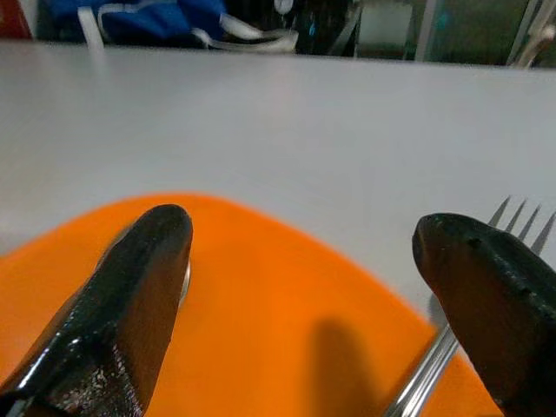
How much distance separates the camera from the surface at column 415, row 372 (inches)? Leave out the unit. 4.6
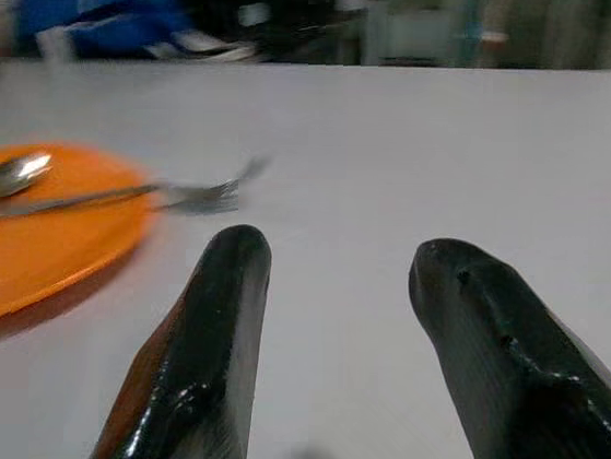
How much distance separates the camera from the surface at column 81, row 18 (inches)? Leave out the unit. 33.0
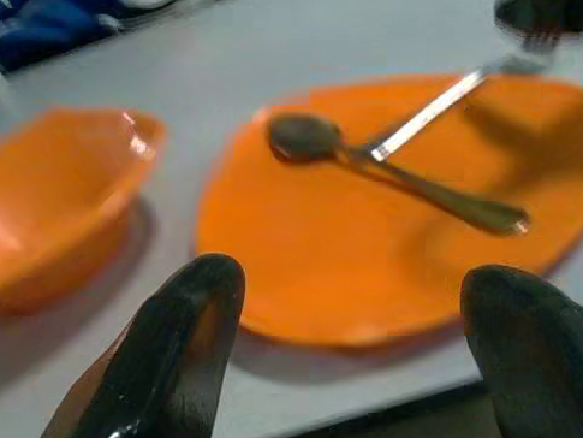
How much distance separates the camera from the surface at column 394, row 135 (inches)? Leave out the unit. 12.1
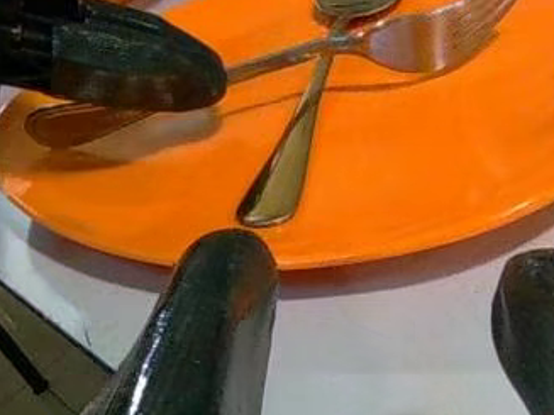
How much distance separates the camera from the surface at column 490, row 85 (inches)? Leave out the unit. 9.8
